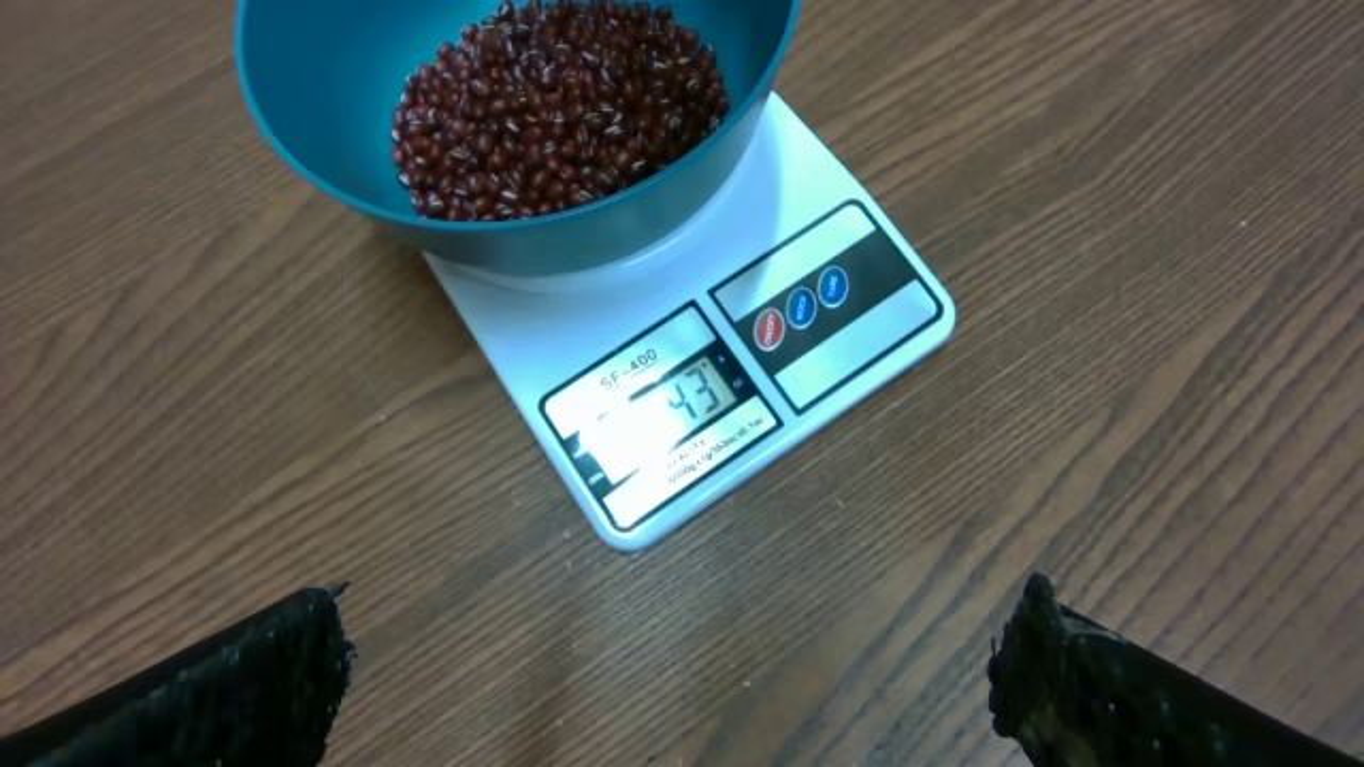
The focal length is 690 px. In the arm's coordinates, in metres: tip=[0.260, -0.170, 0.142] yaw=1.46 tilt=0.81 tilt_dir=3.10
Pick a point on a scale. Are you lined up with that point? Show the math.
Scale: pixel (678, 358)
Spot straight below the gripper: (714, 637)
Error right in the picture ~ -0.011 m
Error up in the picture ~ 0.093 m
Picture right, in the arm's axes = (cos(yaw), sin(yaw)) = (cos(1.46), sin(1.46)) = (0.111, 0.994)
Picture up, in the arm's axes = (-sin(yaw), cos(yaw)) = (-0.994, 0.111)
Move = error right * picture right + error up * picture up = -0.011 * (0.111, 0.994) + 0.093 * (-0.994, 0.111) = (-0.094, -0.001) m
New position = tip + move = (0.260, -0.170) + (-0.094, -0.001) = (0.166, -0.171) m
Distance to move = sqrt((-0.094)**2 + (-0.001)**2) = 0.094 m
Lined up (within 0.02 m)? 0.094 >= 0.02, so no
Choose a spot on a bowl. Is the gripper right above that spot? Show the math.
Bowl: pixel (329, 52)
Spot straight below the gripper: (714, 637)
Error right in the picture ~ -0.127 m
Error up in the picture ~ 0.186 m
Picture right, in the arm's axes = (cos(yaw), sin(yaw)) = (cos(1.46), sin(1.46)) = (0.111, 0.994)
Picture up, in the arm's axes = (-sin(yaw), cos(yaw)) = (-0.994, 0.111)
Move = error right * picture right + error up * picture up = -0.127 * (0.111, 0.994) + 0.186 * (-0.994, 0.111) = (-0.199, -0.106) m
New position = tip + move = (0.260, -0.170) + (-0.199, -0.106) = (0.061, -0.276) m
Distance to move = sqrt((-0.199)**2 + (-0.106)**2) = 0.225 m
Lined up (within 0.02 m)? 0.225 >= 0.02, so no
